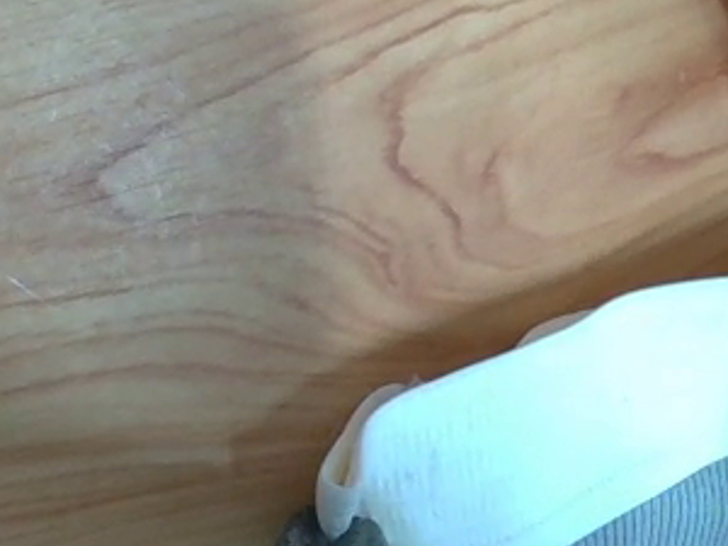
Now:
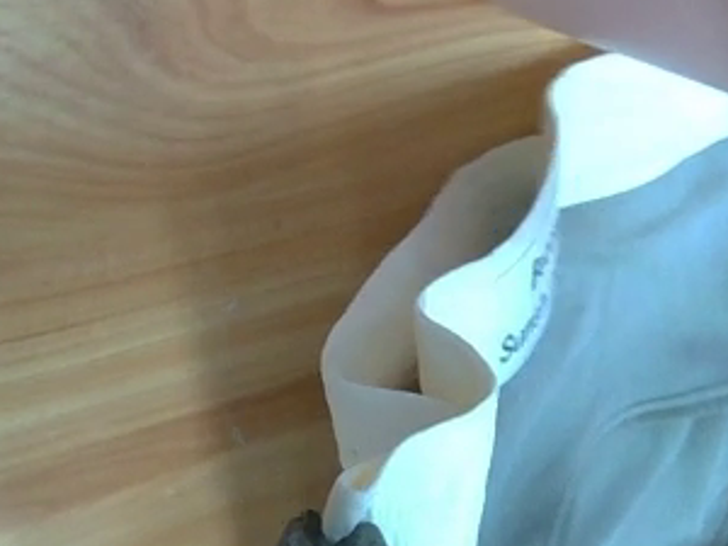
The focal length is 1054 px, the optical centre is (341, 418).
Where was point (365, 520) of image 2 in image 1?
on the gripper
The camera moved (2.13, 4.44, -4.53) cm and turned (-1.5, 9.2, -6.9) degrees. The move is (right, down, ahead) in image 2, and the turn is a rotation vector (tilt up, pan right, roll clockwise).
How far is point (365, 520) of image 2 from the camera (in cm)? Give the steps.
In image 1: it moves with the camera, so can't triangulate
Depth by eye ≈ 14.0 cm
